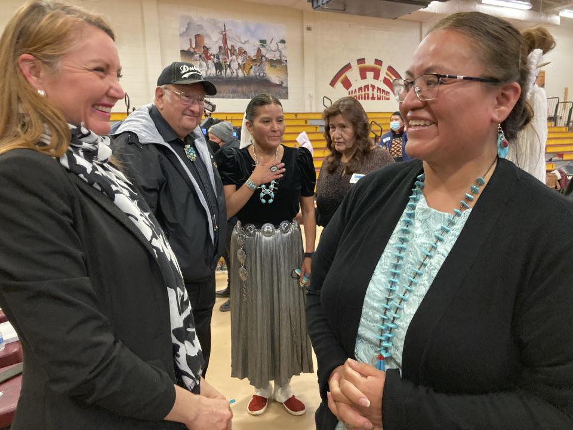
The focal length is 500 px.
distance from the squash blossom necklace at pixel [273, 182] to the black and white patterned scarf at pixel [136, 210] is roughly 960 mm
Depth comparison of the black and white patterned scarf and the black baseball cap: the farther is the black baseball cap.
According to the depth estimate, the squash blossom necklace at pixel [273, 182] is 1940 mm from the camera.
